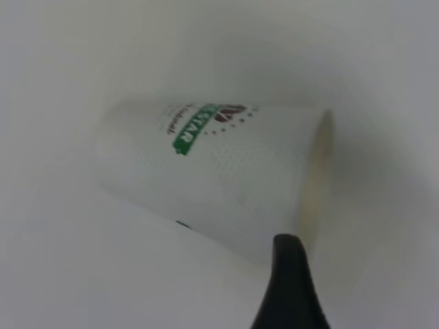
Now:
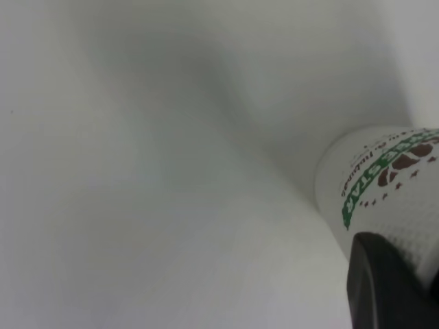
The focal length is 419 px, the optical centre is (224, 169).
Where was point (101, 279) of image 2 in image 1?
out of view
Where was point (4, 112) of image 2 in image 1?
[32, 232]
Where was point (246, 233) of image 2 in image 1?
[198, 299]
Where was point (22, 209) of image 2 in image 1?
[48, 296]
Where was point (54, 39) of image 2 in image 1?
[54, 181]
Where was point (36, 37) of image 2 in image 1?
[45, 182]
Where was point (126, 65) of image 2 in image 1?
[97, 189]
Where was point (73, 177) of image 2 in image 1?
[75, 270]
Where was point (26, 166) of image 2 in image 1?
[47, 266]
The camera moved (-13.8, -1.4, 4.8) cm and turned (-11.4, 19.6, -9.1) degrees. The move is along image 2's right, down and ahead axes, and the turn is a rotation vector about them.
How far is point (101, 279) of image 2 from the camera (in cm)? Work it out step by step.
Match in image 1: out of view, so can't triangulate
Depth ≈ 22.7 cm
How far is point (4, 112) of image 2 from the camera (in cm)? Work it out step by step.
Match in image 1: (32, 232)
Lens distortion: small
With the camera's turn undone = (32, 232) rotated by (11.4, -19.6, 9.1) degrees = (-185, 100)
Parallax in x = -185 − 4 = -189 px
Pixels from centre = -185 − 224 = -409 px
Depth = (focal length × move right − pixels from centre × move ahead) ÷ parallax = (419 × (-13.8) − (-409) × 4.8) ÷ (-189) = (-5782.2 − (-1963.2)) ÷ (-189) = -3819 ÷ (-189) = 20.2 cm
